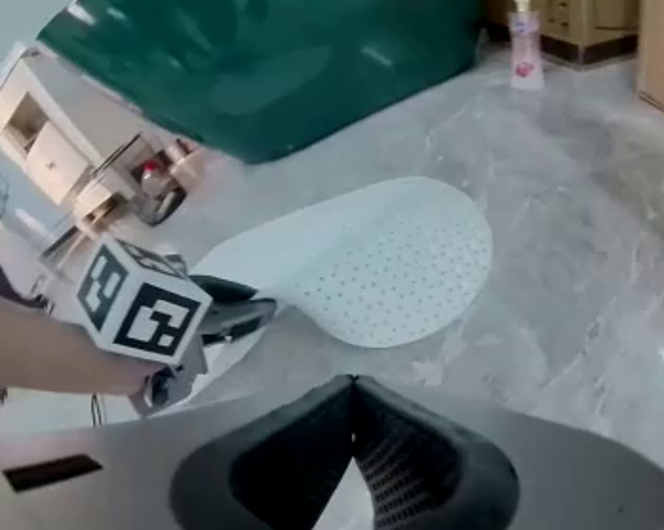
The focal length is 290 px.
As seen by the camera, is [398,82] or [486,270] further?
[398,82]

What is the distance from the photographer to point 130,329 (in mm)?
183

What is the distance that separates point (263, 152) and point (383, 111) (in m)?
0.359

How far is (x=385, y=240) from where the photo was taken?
17.52 inches

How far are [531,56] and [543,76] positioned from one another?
70 mm

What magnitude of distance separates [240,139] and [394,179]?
45.3 cm

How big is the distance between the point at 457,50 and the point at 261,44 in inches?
20.37

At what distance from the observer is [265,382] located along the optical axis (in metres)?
0.396

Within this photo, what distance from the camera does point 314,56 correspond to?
56.1cm

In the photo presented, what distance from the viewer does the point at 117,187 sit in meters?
0.869

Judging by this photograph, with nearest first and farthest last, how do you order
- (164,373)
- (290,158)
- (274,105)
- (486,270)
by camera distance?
(164,373) < (486,270) < (274,105) < (290,158)

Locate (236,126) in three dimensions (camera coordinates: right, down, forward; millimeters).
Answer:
(-251, -351, 673)

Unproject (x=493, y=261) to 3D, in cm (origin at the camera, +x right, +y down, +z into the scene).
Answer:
(21.2, -0.2, 34.2)

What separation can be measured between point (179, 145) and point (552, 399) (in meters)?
1.584

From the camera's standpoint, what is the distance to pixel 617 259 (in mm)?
259

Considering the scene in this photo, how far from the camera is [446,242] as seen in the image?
1.286 feet

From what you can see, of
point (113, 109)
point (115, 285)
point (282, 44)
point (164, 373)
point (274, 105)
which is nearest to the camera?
point (115, 285)

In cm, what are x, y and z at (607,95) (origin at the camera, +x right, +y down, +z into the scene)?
(59.4, -35.5, 38.9)

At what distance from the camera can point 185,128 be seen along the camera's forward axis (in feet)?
2.235

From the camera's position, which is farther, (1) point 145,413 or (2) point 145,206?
(2) point 145,206

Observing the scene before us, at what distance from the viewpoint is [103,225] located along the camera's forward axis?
1352 millimetres

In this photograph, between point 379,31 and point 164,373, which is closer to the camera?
point 164,373

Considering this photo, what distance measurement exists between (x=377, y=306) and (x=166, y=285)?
0.265m
